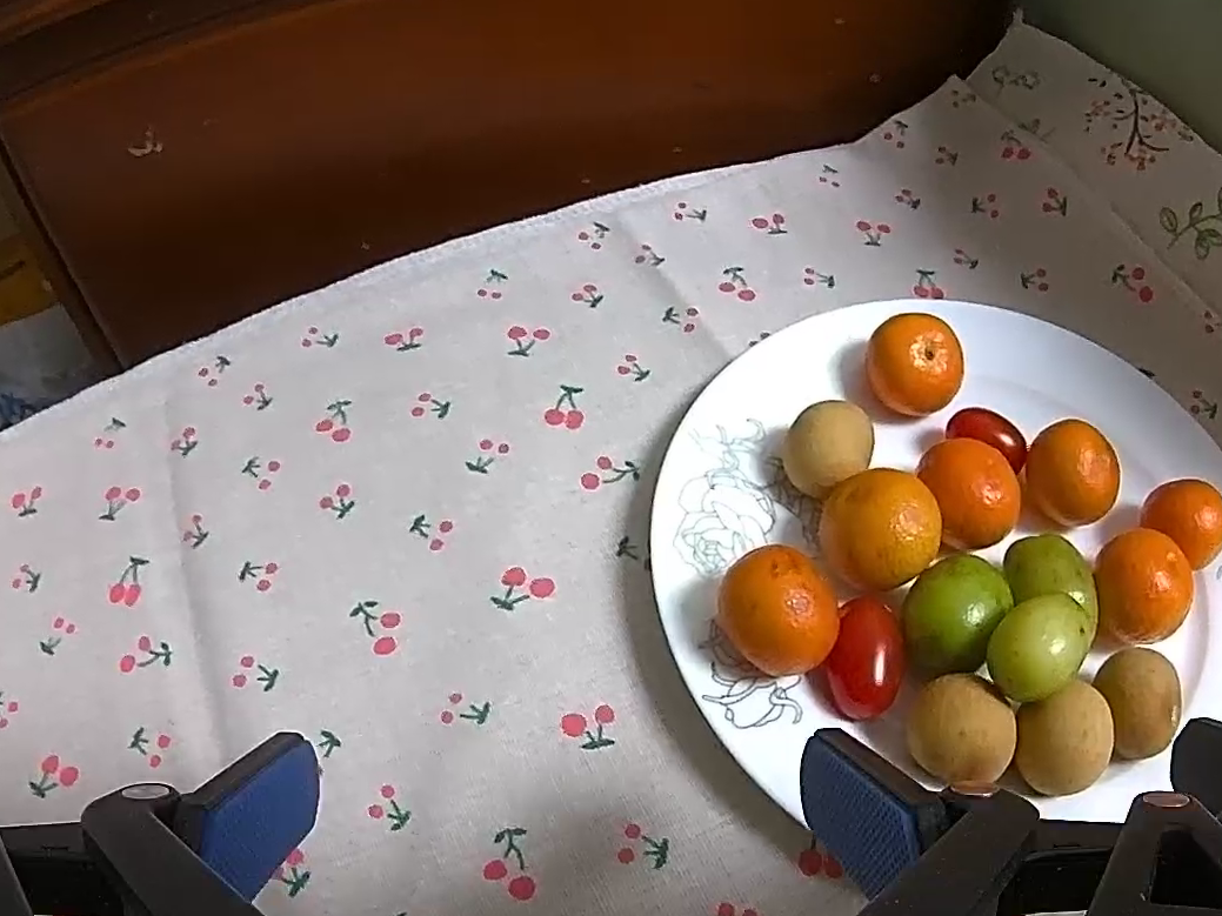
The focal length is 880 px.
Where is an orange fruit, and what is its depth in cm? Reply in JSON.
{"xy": [779, 614], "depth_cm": 19.9}
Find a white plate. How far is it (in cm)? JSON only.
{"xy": [726, 497], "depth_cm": 25.1}
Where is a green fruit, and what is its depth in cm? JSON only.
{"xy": [961, 599], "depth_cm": 20.3}
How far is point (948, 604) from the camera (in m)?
0.204
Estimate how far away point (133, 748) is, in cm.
23.0
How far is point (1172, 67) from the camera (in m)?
0.245
